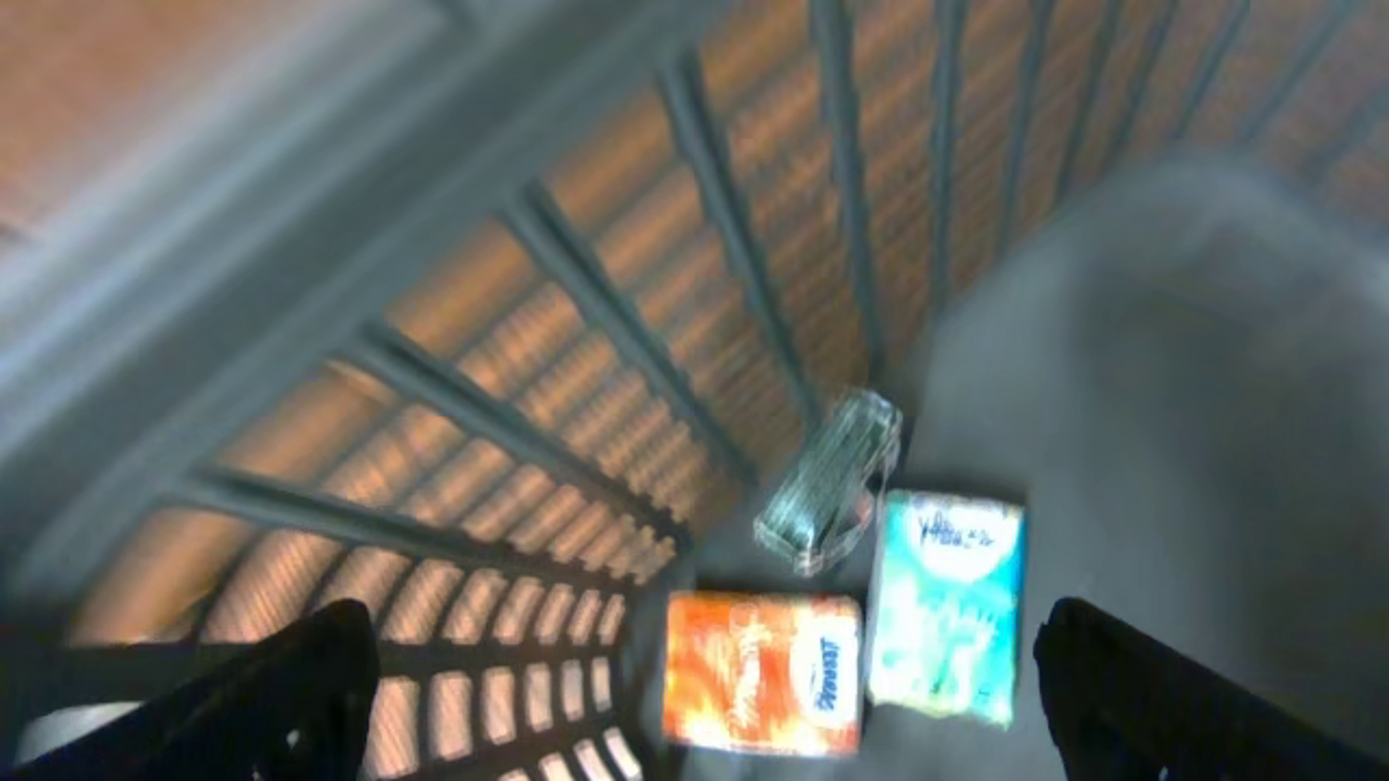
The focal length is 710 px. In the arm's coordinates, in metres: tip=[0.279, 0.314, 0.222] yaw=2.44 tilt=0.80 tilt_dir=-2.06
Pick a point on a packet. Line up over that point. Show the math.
Packet: at (760, 649)
Spot straight below the gripper: (796, 633)
Offset right in the image ≈ -0.013 m
Offset up in the image ≈ -0.006 m
Image right, in the arm's axes = (cos(yaw), sin(yaw)) = (cos(2.44), sin(2.44)) = (-0.764, 0.645)
Image up, in the arm's axes = (-sin(yaw), cos(yaw)) = (-0.645, -0.764)
Move = offset right · image right + offset up · image up = -0.013 · (-0.764, 0.645) + (-0.006) · (-0.645, -0.764) = (0.014, -0.004) m
Target = tip + move = (0.279, 0.314) + (0.014, -0.004) = (0.293, 0.310) m
Length of the move = √(0.014² + (-0.004)²) = 0.015 m
Already lined up (within 0.02 m)? 0.015 < 0.02, so yes
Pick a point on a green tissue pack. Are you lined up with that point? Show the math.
Green tissue pack: at (947, 578)
Spot straight below the gripper: (796, 633)
Offset right in the image ≈ 0.055 m
Offset up in the image ≈ 0.019 m
Image right, in the arm's axes = (cos(yaw), sin(yaw)) = (cos(2.44), sin(2.44)) = (-0.764, 0.645)
Image up, in the arm's axes = (-sin(yaw), cos(yaw)) = (-0.645, -0.764)
Move = offset right · image right + offset up · image up = 0.055 · (-0.764, 0.645) + 0.019 · (-0.645, -0.764) = (-0.054, 0.021) m
Target = tip + move = (0.279, 0.314) + (-0.054, 0.021) = (0.225, 0.335) m
Length of the move = √((-0.054)² + 0.021²) = 0.058 m
Lined up (within 0.02 m)? 0.058 ≥ 0.02, so no
